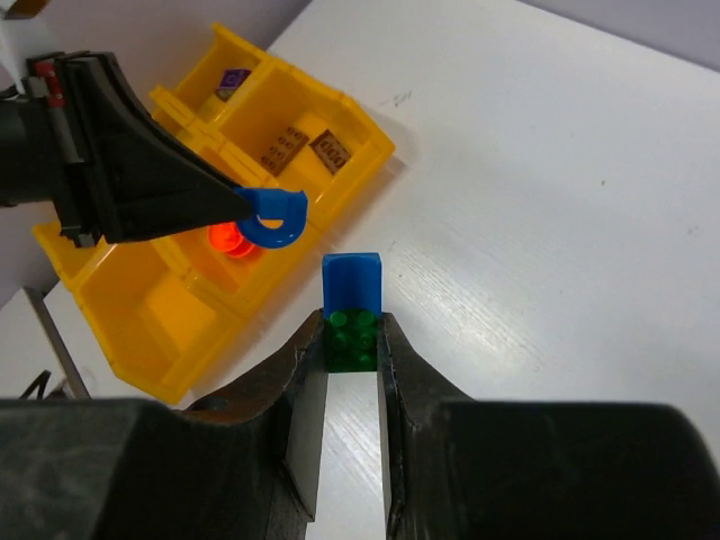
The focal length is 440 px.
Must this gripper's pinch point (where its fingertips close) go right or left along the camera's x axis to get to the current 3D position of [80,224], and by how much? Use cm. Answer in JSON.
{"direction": "left", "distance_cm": 15.3}

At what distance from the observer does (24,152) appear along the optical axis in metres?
0.224

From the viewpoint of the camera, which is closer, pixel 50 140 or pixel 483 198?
pixel 50 140

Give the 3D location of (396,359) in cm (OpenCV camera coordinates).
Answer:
(0.6, 2.1, 10.0)

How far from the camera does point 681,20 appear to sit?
0.392 m

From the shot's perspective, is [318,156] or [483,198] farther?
[318,156]

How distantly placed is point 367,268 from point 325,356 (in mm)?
28

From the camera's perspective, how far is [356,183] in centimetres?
46.0

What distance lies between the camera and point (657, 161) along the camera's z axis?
1.293ft

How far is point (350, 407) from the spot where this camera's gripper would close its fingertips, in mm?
115

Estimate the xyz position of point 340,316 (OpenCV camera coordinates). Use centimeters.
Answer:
(-0.8, 1.4, 12.3)

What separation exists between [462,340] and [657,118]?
0.904 feet

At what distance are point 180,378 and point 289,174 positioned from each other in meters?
0.261

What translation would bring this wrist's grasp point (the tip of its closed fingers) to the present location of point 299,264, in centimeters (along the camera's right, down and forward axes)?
(-7.2, -2.1, 34.5)

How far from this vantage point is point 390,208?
1.562 feet

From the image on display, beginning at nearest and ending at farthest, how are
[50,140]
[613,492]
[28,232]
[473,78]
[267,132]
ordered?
[613,492] → [50,140] → [473,78] → [267,132] → [28,232]

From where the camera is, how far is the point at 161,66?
59.9 centimetres

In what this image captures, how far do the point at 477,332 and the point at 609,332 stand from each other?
10.7cm

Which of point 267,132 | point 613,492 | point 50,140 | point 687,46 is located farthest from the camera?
point 267,132

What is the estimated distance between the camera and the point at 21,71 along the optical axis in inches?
8.17

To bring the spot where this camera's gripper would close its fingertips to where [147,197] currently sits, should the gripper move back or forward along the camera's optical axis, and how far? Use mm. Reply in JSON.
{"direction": "forward", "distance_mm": 110}

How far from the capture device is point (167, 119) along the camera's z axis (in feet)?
1.963

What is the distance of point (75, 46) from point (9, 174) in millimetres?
401

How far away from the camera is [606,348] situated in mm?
359

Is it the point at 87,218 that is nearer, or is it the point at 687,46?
the point at 87,218

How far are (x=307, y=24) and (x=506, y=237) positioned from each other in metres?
0.440

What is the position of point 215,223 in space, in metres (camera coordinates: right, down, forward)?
(-0.099, -0.029, 0.284)
